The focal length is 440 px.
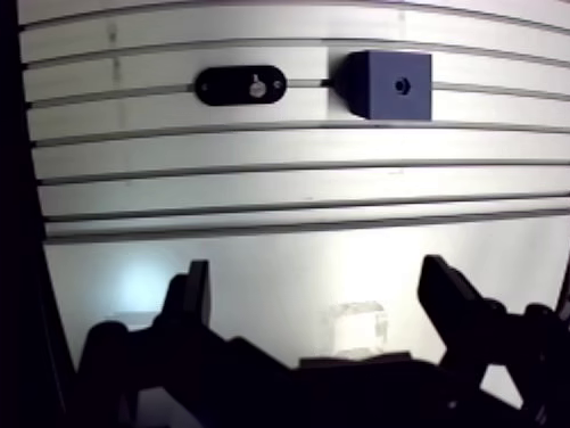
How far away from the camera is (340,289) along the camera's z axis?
1.885ft

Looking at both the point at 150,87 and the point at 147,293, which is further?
the point at 147,293

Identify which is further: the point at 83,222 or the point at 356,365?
the point at 83,222

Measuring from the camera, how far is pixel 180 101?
485 mm

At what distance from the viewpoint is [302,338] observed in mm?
590

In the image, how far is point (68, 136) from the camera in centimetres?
47.7

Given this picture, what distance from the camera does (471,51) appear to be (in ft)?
1.685

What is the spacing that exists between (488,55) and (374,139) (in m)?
0.206

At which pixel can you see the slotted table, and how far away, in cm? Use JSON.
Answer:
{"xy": [306, 182], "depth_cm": 53.5}

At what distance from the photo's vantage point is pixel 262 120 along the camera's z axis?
50.4cm

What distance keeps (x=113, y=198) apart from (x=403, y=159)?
14.50 inches

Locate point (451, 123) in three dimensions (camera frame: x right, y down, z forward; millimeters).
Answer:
(221, -118, 539)

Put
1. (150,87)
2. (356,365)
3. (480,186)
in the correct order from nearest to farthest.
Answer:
(356,365) < (150,87) < (480,186)

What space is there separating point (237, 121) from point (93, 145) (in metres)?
0.176

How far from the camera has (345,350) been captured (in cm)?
60.7

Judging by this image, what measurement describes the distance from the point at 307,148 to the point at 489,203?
0.923 ft

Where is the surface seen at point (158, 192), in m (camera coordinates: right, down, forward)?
(-0.153, -0.026, 0.515)

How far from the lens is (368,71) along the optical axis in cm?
43.5

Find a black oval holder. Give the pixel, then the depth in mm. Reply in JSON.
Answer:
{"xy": [214, 87], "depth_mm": 474}
